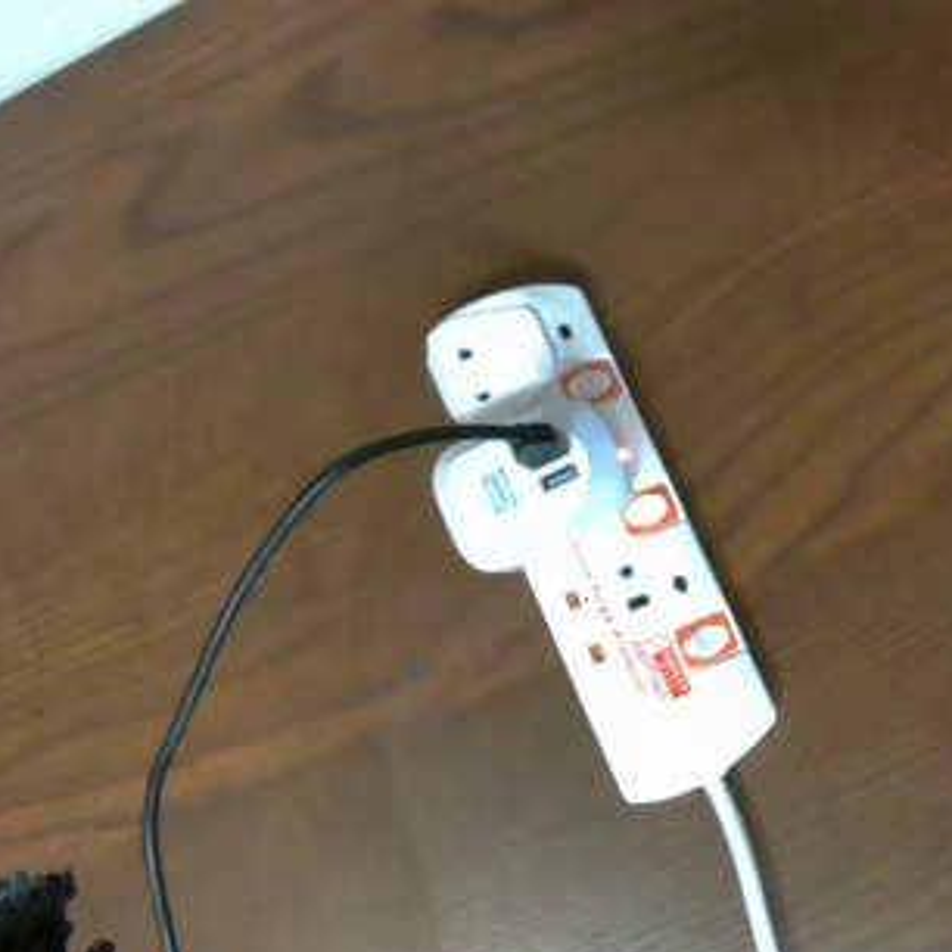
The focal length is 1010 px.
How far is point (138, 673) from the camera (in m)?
0.45
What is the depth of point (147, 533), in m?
0.46
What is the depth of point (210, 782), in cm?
43.9
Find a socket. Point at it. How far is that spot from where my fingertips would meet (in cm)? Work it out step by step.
Where the fingertips would meet: at (530, 925), depth ≈ 9.5 cm
Socket: at (608, 555), depth ≈ 39.0 cm
Forward = object depth - fingertip depth = 39.0 - 9.5 = 29.5 cm
Right of the fingertips ≈ 2.9 cm
Down from the fingertips ≈ -3.5 cm
Straight-line distance = sqrt(forward^2 + right^2 + down^2) = sqrt(29.5^2 + 2.9^2 + (-3.5)^2) = 29.8 cm
